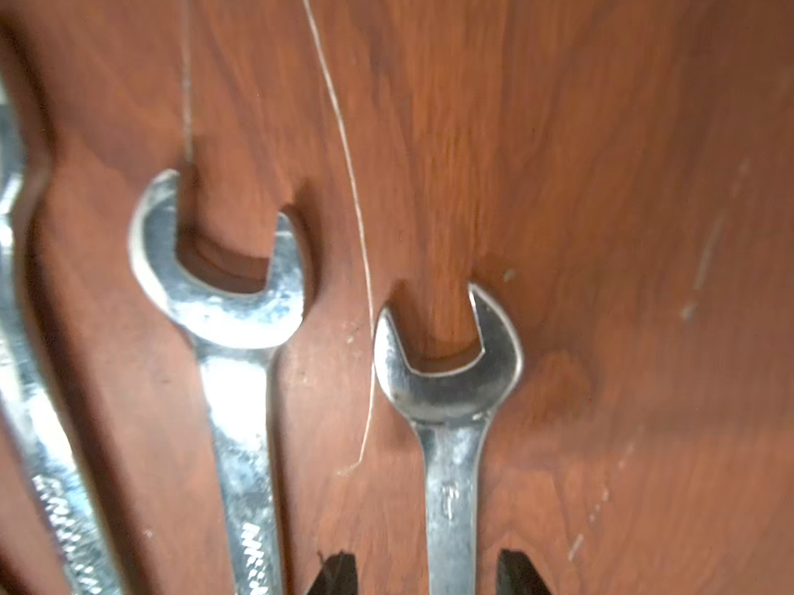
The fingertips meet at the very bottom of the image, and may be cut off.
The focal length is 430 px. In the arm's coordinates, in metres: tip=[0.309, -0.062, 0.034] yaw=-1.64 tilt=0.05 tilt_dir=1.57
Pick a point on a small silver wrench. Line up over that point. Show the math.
Small silver wrench: at (237, 327)
Spot straight below the gripper: (441, 507)
Gap right in the image ≈ -0.044 m
Gap up in the image ≈ 0.048 m
Image right, in the arm's axes = (cos(yaw), sin(yaw)) = (cos(-1.64), sin(-1.64)) = (-0.069, -0.998)
Image up, in the arm's axes = (-sin(yaw), cos(yaw)) = (0.998, -0.069)
Move = gap right × image right + gap up × image up = -0.044 × (-0.069, -0.998) + 0.048 × (0.998, -0.069) = (0.051, 0.041) m
Goal = tip + move = (0.309, -0.062) + (0.051, 0.041) = (0.360, -0.021) m
Distance to move = √(0.051² + 0.041²) = 0.065 m
Lined up before moving (within 0.02 m)? 0.065 ≥ 0.02, so no
